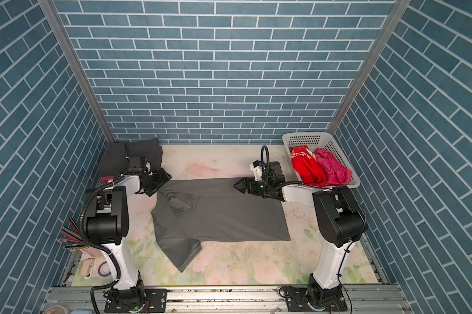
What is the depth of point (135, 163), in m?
0.82
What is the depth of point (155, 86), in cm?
100.2
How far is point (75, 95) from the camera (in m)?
0.94
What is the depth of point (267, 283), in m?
0.80
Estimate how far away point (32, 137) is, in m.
0.70
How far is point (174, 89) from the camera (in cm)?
101.0
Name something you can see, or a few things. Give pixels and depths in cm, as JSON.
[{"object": "aluminium base rail", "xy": [55, 300], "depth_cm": 76.1}]
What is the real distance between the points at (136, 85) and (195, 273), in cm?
83.1
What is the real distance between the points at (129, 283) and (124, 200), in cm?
25.5
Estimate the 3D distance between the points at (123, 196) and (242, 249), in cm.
53.2
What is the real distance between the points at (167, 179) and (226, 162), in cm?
36.1
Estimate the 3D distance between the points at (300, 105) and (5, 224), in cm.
119.8
